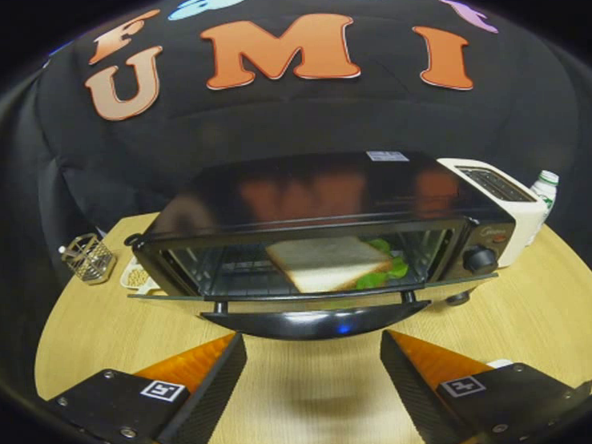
Report the depth value at the sandwich @ (328, 264). Answer in inches. -> 11.8
The oven @ (320, 229) vs the point at (114, 230): is the first one farther from the camera? (yes/no) -> no
What is the distance between the camera and the point at (339, 76)? Answer in inches. -> 21.7
What distance separates the point at (389, 174) from the camera? Answer in inches. -> 12.0
What margin of depth does the point at (449, 200) have over the point at (195, 379)? Answer in inches. -> 5.8
In terms of distance from the camera, does the point at (461, 94) exceed the point at (183, 136)? (yes/no) -> no
